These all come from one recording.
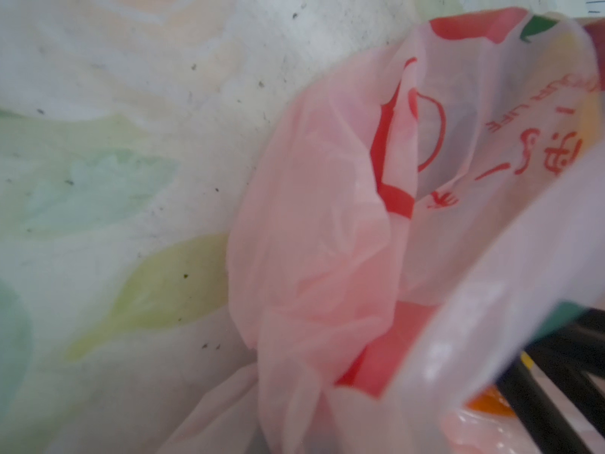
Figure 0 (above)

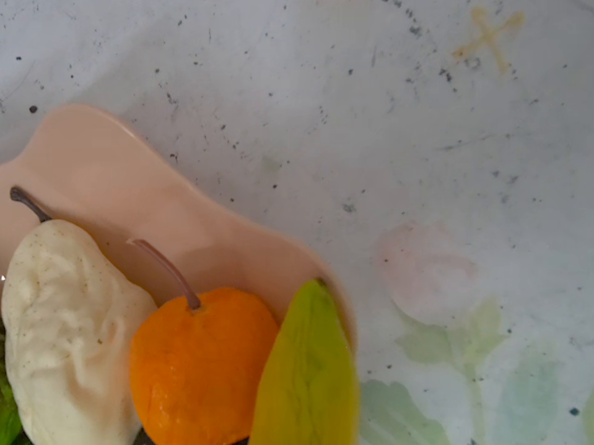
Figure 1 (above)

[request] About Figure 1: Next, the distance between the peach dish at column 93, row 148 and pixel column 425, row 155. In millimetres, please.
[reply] Roughly 134 millimetres.
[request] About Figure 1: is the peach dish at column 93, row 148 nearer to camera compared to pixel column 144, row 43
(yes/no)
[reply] yes
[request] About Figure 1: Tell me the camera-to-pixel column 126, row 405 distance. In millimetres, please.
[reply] I'd estimate 135 millimetres.
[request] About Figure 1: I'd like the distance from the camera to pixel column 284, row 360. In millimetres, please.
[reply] I'd estimate 112 millimetres.
